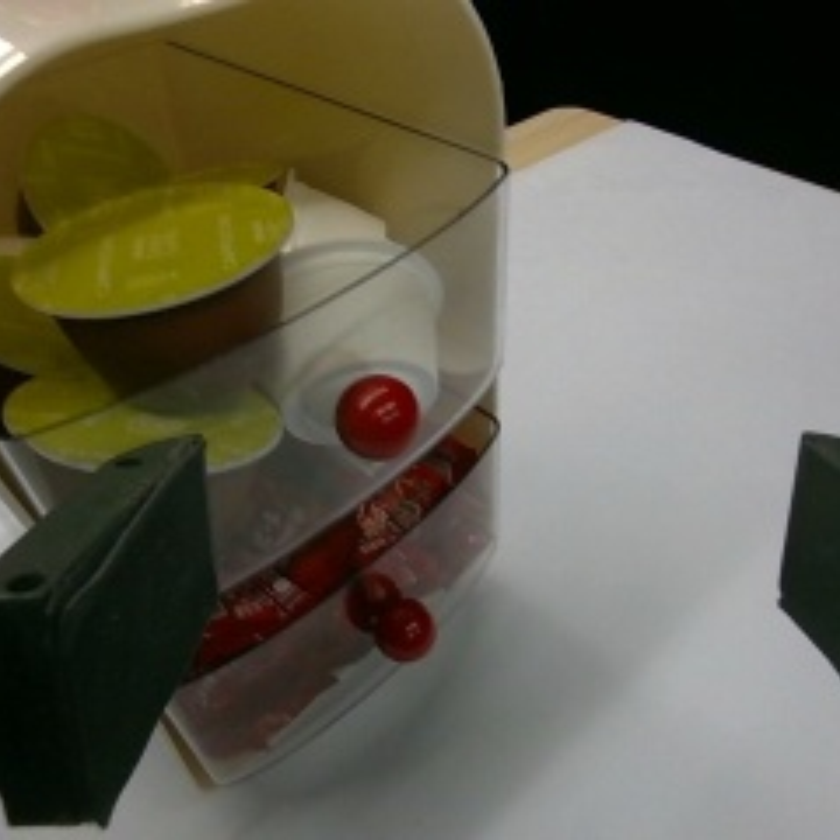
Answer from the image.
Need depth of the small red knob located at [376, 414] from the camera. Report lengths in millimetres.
~147 millimetres

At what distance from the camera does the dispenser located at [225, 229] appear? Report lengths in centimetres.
~15.8 centimetres

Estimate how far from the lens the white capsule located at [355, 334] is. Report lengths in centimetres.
~14.7 centimetres

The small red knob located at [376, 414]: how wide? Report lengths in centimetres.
~1.6 centimetres

